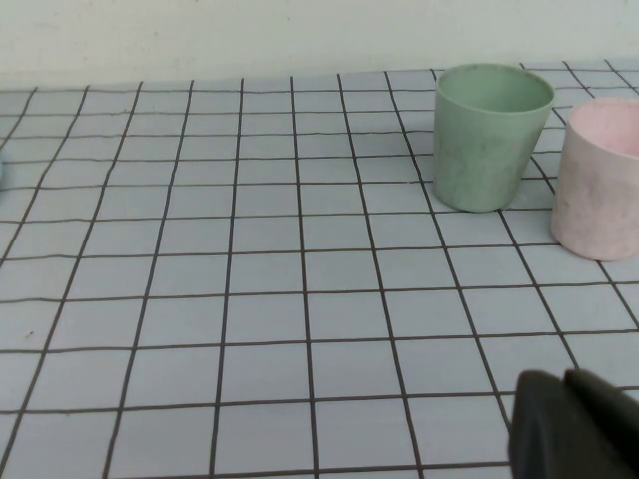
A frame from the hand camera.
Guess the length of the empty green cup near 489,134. 97 millimeters
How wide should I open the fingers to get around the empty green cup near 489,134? 63 millimeters
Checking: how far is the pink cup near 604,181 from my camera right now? 338 millimeters
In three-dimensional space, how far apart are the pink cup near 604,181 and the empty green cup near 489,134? 68 millimeters
